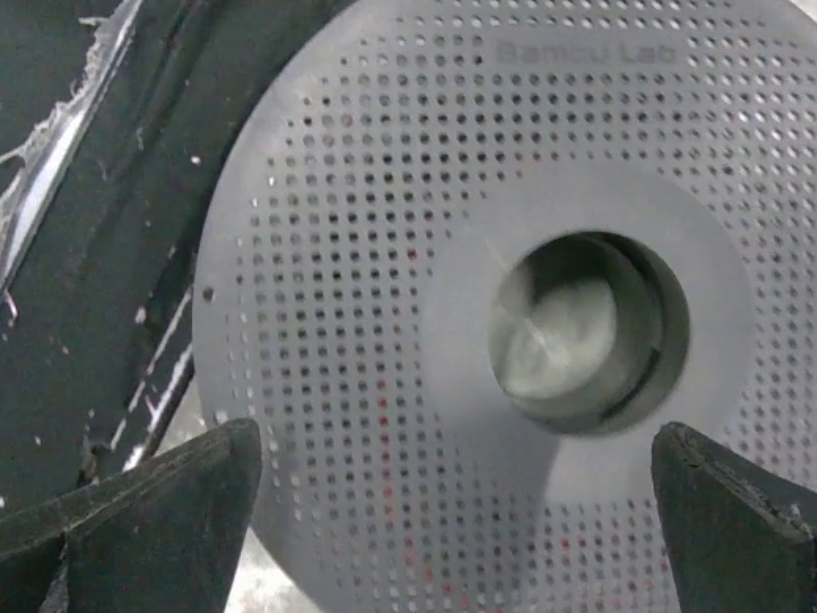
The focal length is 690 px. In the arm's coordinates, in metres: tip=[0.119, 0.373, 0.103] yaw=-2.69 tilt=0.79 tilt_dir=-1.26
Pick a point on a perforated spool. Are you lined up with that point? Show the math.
Perforated spool: pixel (499, 111)
Going straight down, the gripper lands at: (447, 421)
Error right in the picture ≈ 0.013 m
Error up in the picture ≈ 0.076 m
Picture right, in the arm's axes = (cos(yaw), sin(yaw)) = (cos(-2.69), sin(-2.69)) = (-0.900, -0.436)
Picture up, in the arm's axes = (-sin(yaw), cos(yaw)) = (0.436, -0.900)
Move = error right · picture right + error up · picture up = 0.013 · (-0.900, -0.436) + 0.076 · (0.436, -0.900) = (0.021, -0.074) m
Goal = tip + move = (0.119, 0.373) + (0.021, -0.074) = (0.140, 0.299) m
Length of the move = √(0.021² + (-0.074)²) = 0.077 m
Lined up (within 0.02 m)? 0.077 ≥ 0.02, so no
